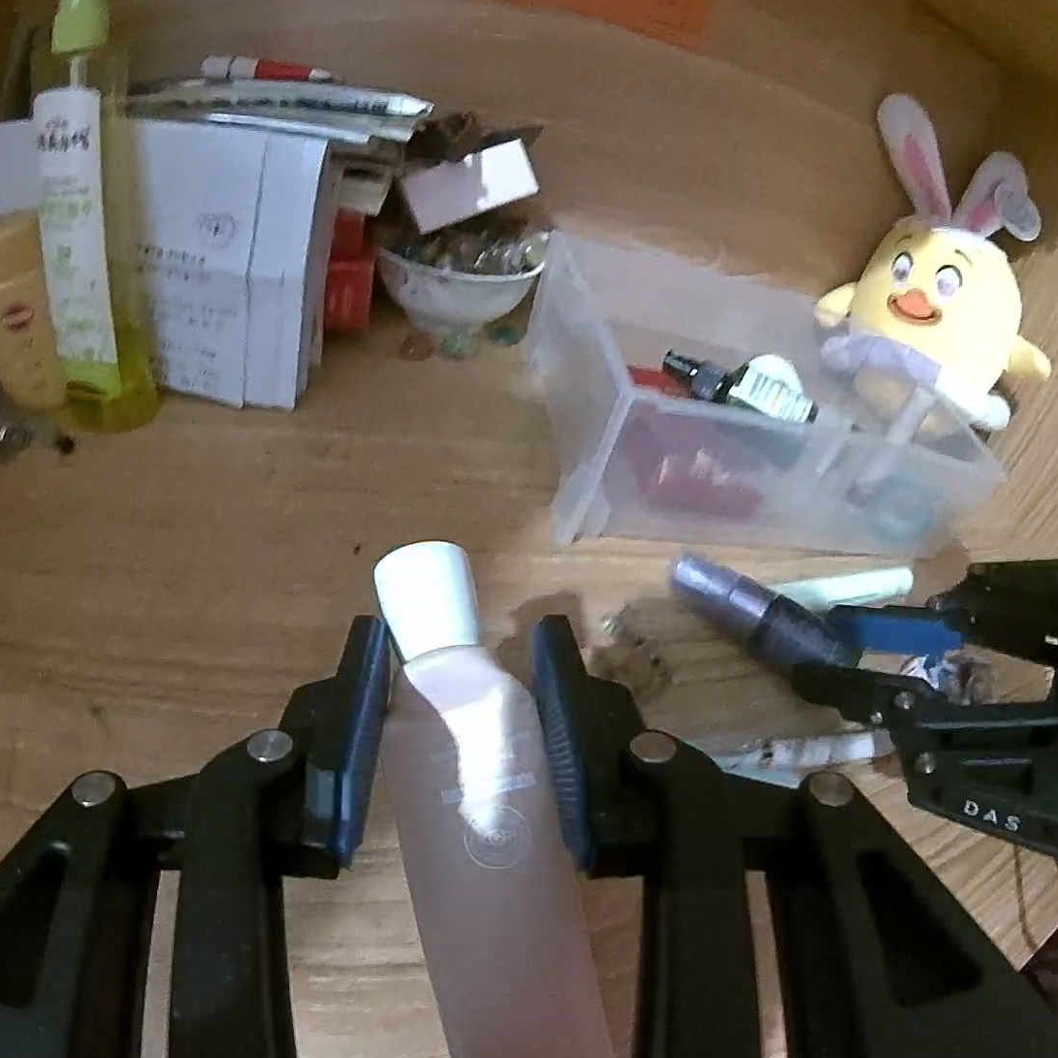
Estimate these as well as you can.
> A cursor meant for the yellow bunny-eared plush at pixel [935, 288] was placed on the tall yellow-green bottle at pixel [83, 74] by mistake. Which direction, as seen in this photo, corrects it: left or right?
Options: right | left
right
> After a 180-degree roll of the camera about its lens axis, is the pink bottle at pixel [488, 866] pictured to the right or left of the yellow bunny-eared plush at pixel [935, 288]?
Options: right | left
right
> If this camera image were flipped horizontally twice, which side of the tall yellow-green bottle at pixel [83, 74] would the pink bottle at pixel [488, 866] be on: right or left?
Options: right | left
right
